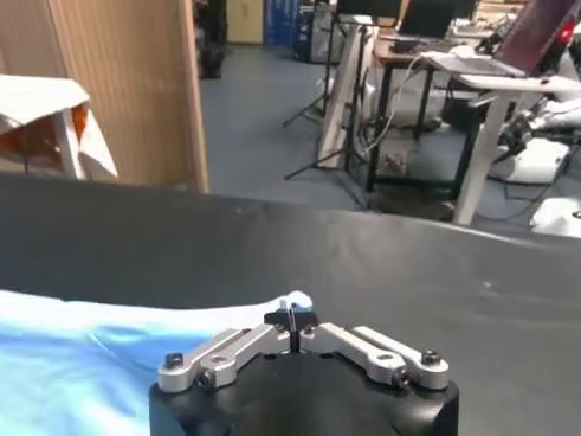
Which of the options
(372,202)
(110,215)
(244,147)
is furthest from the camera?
(244,147)

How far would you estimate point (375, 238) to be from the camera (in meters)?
0.457

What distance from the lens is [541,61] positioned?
1317mm

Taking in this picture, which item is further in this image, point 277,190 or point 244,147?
point 244,147

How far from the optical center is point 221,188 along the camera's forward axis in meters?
2.401

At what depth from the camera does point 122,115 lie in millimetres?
1819

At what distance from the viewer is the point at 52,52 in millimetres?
1626

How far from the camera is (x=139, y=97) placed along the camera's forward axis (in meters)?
1.813

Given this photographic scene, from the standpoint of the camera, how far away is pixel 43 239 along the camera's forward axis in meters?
0.419

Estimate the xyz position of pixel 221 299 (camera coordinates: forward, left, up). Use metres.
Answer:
(0.359, 0.064, -0.075)

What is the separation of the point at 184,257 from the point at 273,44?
6469mm

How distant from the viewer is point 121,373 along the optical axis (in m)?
0.261

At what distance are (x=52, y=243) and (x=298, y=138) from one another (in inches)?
113.65

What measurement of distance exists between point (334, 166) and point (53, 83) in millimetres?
1876

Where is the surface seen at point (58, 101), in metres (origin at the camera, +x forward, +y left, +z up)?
(1.014, 0.624, 0.313)

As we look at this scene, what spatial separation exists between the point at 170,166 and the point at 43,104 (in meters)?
1.078

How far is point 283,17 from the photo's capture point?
6.054m

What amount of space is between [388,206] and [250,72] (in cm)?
363.5

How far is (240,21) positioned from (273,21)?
514mm

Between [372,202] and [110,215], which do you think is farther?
[372,202]

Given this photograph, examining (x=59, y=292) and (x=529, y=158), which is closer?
(x=59, y=292)

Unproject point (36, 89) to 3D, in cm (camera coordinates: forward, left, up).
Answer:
(99.1, 67.2, 33.9)

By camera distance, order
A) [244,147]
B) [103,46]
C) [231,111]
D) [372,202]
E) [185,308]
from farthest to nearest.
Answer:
[231,111], [244,147], [372,202], [103,46], [185,308]
